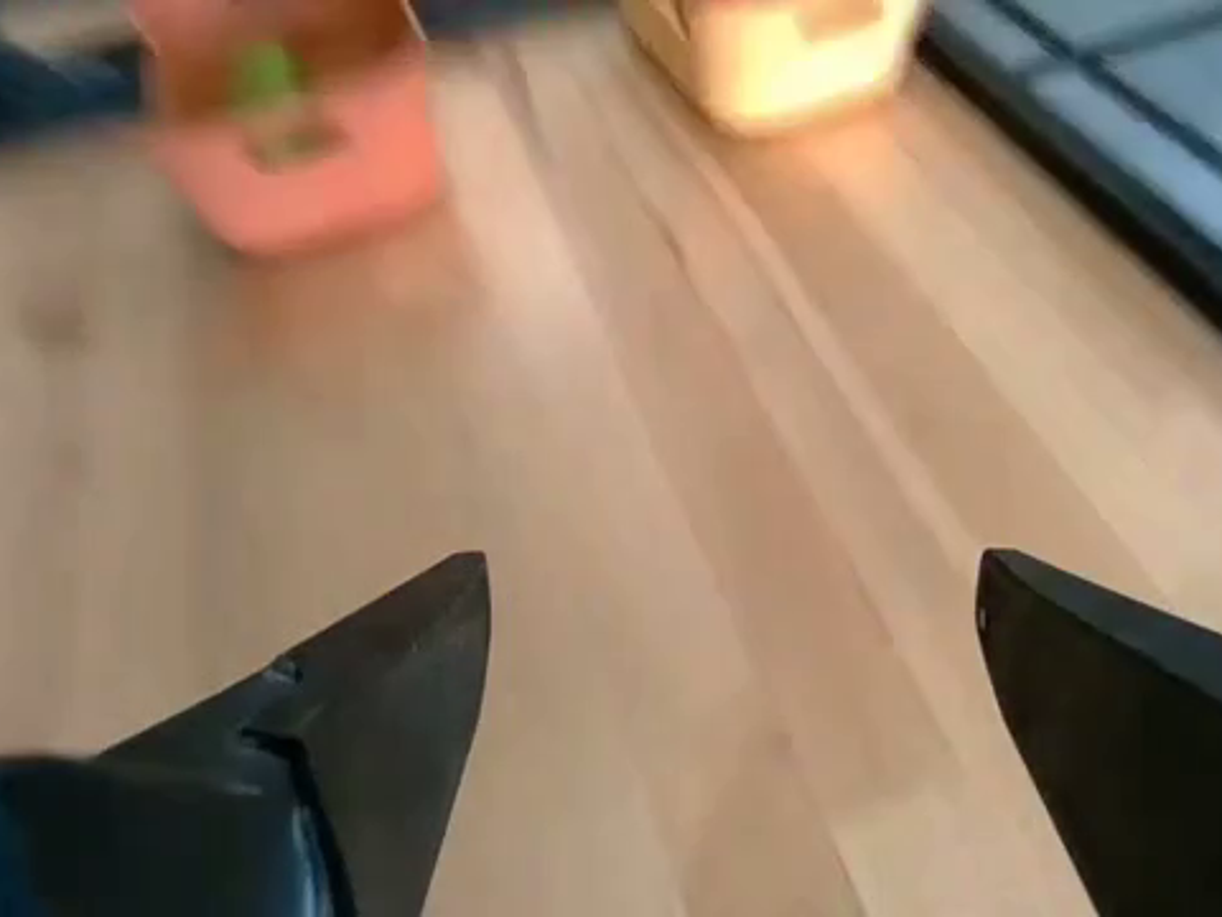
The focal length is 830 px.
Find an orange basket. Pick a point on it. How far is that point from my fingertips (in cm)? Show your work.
Where the fingertips would meet: at (725, 598), depth ≈ 10.9 cm
Orange basket: at (278, 205), depth ≈ 40.6 cm
Forward = object depth - fingertip depth = 40.6 - 10.9 = 29.7 cm
Right of the fingertips ≈ -19.1 cm
Down from the fingertips ≈ -14.3 cm
Total distance = sqrt(forward^2 + right^2 + down^2) = sqrt(29.7^2 + (-19.1)^2 + (-14.3)^2) = 38.1 cm
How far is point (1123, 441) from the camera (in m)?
0.32
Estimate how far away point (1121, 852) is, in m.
0.08
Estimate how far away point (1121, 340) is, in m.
0.35
